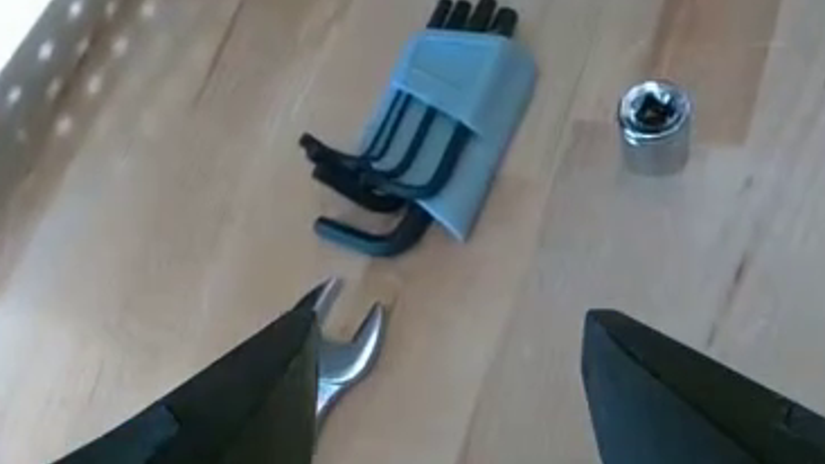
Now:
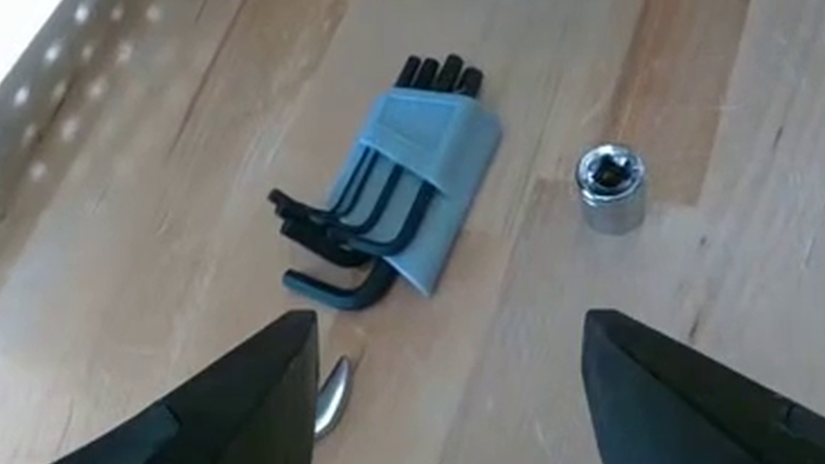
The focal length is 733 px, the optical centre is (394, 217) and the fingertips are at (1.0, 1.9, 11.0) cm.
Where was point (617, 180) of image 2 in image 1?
[660, 119]
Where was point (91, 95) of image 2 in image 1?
[115, 49]
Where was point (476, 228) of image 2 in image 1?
[512, 171]
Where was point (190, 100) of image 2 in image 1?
[215, 50]
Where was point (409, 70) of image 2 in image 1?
[440, 12]
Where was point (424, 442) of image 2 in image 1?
[460, 388]
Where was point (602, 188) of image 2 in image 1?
[645, 126]
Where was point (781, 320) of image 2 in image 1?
out of view
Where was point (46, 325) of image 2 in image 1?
[75, 279]
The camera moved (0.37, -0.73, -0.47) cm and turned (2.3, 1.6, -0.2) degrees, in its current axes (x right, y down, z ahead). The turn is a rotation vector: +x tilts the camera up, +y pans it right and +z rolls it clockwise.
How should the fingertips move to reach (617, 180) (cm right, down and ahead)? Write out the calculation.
Same point in image 1: (660, 119)
Lens distortion: small
Without the rotation = (660, 119) rotated by (-2.3, -1.6, 0.2) degrees = (636, 150)
Disparity in y = 150 - 180 = -30 px
Pixels from centre = 150 - 217 = -67 px
Depth = (focal length × move down - pixels from centre × move ahead) / disparity = (733 × (-0.73) - (-67) × (-0.47)) / (-30) = (-535.09 - 31.49) / (-30) = -566.58 / (-30) = 18.9 cm
Right of the camera = (x - centre x) × depth / focal length = (617 - 394) × 18.9 / 733 = 5.7 cm
Down from the camera = (y - centre y) × depth / focal length = (180 - 217) × 18.9 / 733 = -1.0 cm
Offset = (right, down, depth) - fingertips = (5.7, -1.0, 18.9) - (1.0, 1.9, 11.0) = (4.7, -2.9, 7.9) cm
Between the fingers? no
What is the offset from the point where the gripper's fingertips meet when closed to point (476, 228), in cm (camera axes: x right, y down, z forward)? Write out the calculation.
Same point in image 1: (512, 171)
Lens distortion: small
Without the rotation = (512, 171) rotated by (-2.3, -1.6, 0.2) degrees = (491, 201)
Disparity in y = 201 - 228 = -27 px
Pixels from centre = 201 - 217 = -16 px
Depth = (focal length × move down - pixels from centre × move ahead) / disparity = (733 × (-0.73) - (-16) × (-0.47)) / (-27) = (-535.09 - 7.52) / (-27) = -542.61 / (-27) = 20.1 cm
Right of the camera = (x - centre x) × depth / focal length = (476 - 394) × 20.1 / 733 = 2.2 cm
Down from the camera = (y - centre y) × depth / focal length = (228 - 217) × 20.1 / 733 = 0.3 cm
Offset = (right, down, depth) - fingertips = (2.2, 0.3, 20.1) - (1.0, 1.9, 11.0) = (1.2, -1.6, 9.1) cm
Between the fingers? no
